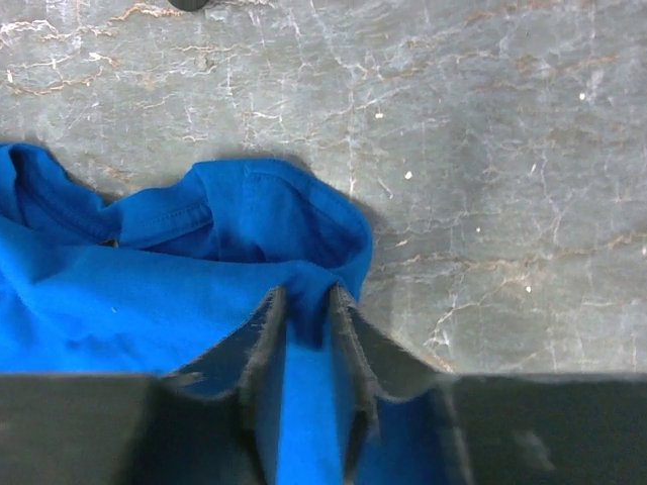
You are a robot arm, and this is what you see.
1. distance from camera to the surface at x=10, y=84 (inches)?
8.9 in
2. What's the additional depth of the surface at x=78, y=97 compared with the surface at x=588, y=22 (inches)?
2.7 in
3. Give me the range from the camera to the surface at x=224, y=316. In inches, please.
6.4 in
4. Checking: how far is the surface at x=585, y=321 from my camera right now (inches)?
6.5 in
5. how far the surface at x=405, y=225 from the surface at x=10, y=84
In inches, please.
8.7 in
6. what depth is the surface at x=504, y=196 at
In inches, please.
6.5 in
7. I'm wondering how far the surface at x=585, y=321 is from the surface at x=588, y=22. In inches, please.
4.1 in
